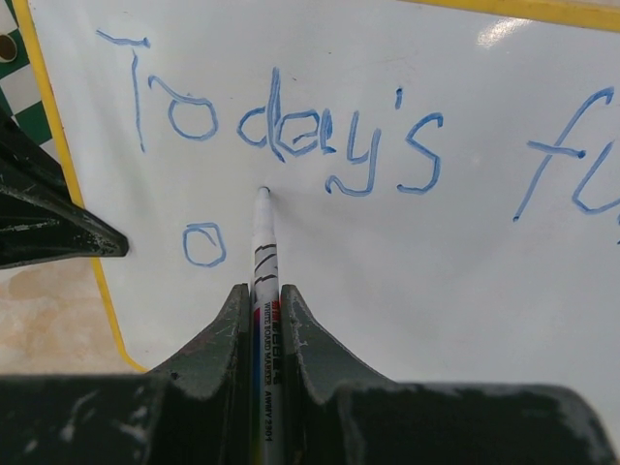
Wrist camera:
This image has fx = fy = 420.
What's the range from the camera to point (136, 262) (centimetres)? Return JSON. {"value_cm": 23.1}
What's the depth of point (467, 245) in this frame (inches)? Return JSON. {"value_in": 7.4}
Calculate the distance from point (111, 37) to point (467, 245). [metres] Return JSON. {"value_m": 0.167}
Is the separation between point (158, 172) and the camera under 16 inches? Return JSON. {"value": true}
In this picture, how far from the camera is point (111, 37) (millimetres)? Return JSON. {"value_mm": 150}
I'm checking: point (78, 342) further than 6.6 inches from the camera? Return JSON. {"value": true}
